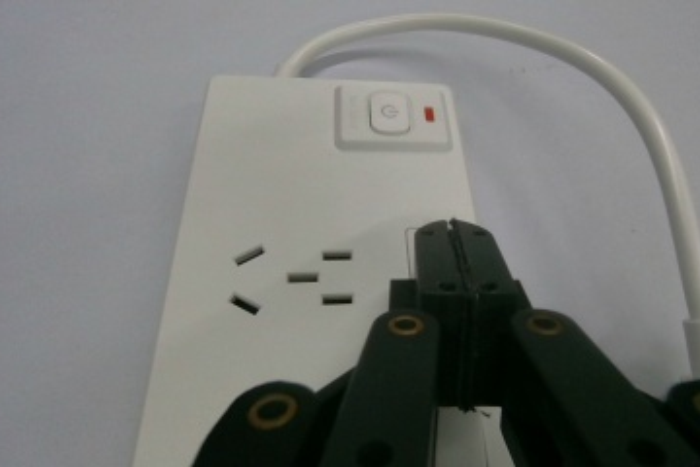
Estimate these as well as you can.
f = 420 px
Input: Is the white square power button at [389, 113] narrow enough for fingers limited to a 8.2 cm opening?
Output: yes
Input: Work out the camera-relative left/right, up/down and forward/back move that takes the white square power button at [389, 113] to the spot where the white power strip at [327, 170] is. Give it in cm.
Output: left 1.9 cm, then down 2.0 cm, then back 1.1 cm
